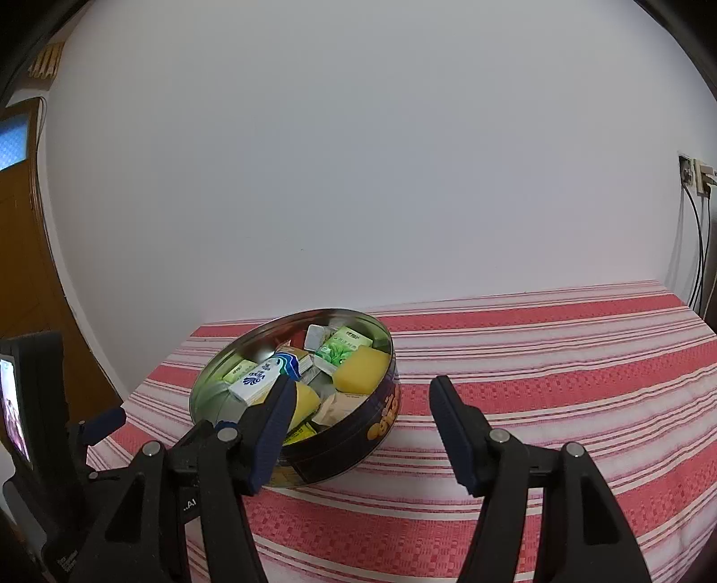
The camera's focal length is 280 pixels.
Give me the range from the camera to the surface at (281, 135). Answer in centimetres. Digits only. 42.9
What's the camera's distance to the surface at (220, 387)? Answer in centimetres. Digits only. 37.3
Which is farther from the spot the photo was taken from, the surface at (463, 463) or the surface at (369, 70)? surface at (369, 70)
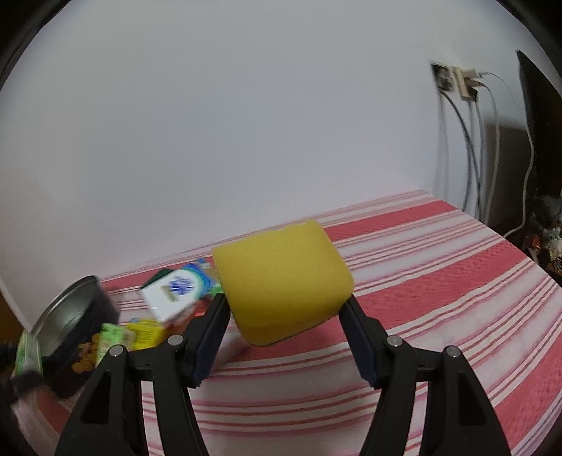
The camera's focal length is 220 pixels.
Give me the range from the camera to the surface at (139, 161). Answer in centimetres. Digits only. 34.1
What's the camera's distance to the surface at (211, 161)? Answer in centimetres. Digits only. 36.4
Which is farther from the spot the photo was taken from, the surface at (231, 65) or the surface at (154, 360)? surface at (231, 65)
